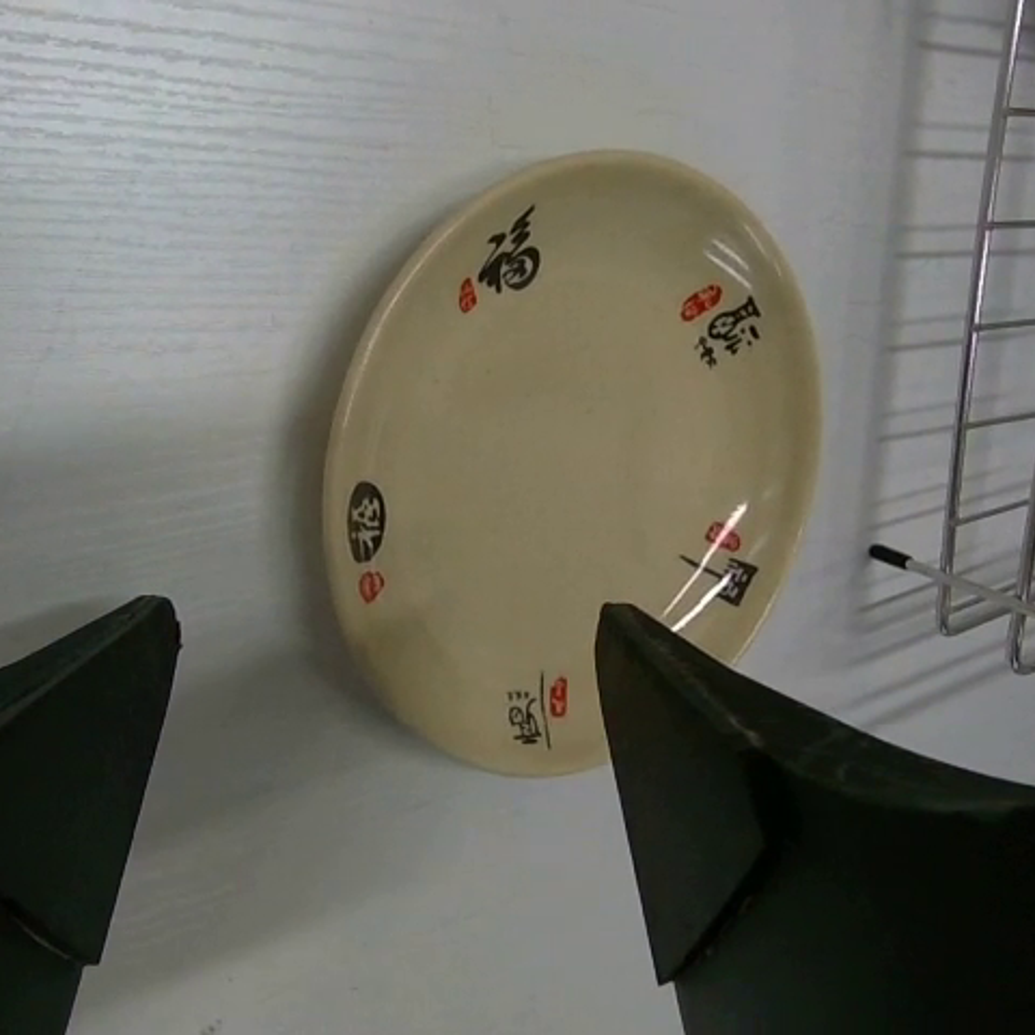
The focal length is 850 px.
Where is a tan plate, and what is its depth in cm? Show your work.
Position in the image: (578, 419)
Edges: (472, 762), (671, 163)
Size in pixels = √((671 - 472)² + (762 - 163)²) = 631 px
True size ≈ 15.0 cm
Distance = focal length · true size / size in pixels = 850 · 15.0 / 631 = 20.2 cm
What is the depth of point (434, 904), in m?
0.233
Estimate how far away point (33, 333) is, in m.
0.154
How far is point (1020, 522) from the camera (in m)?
0.337
